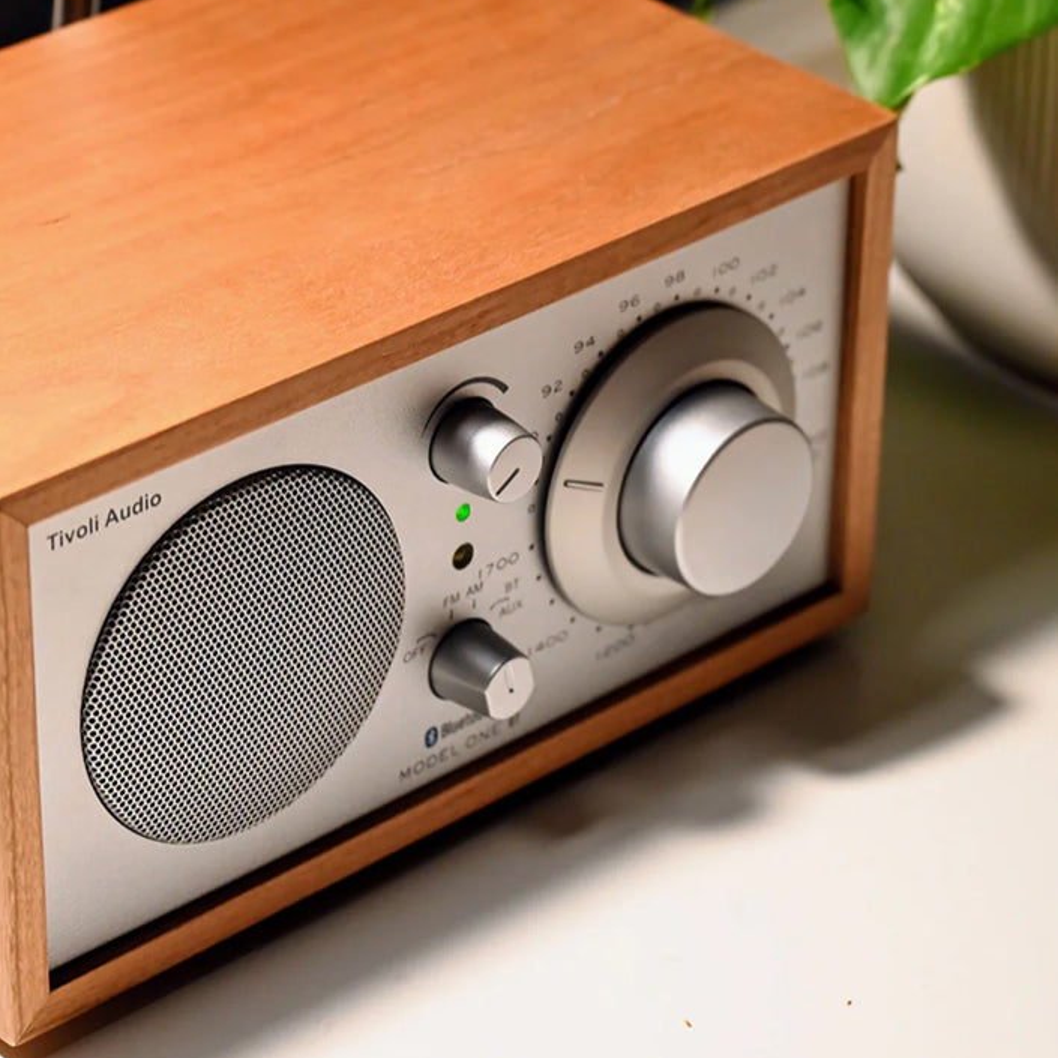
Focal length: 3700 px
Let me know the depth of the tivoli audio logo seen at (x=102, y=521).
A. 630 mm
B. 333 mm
A
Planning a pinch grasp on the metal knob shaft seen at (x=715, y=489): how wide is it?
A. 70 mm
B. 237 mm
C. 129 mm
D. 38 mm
D
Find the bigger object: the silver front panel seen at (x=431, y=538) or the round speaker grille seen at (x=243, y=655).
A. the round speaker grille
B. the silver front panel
B
